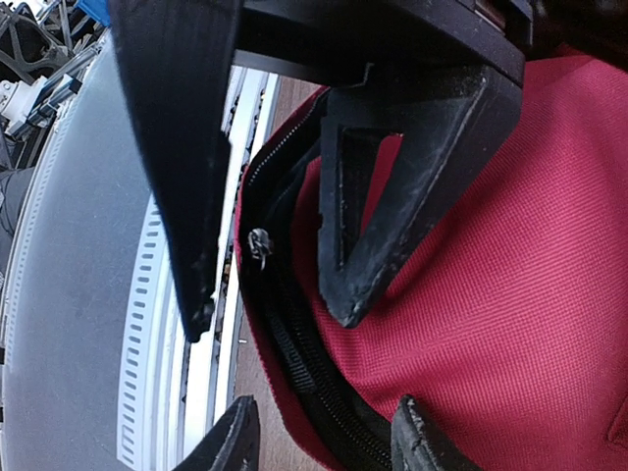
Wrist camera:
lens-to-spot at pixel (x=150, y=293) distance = 27.0 cm
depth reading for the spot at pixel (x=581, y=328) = 7.0 cm
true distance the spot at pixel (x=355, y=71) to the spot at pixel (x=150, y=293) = 26.1 cm
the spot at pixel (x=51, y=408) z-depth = 28.5 cm
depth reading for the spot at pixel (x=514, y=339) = 8.0 cm
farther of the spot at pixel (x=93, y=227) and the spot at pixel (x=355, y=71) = the spot at pixel (x=93, y=227)
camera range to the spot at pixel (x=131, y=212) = 31.2 cm
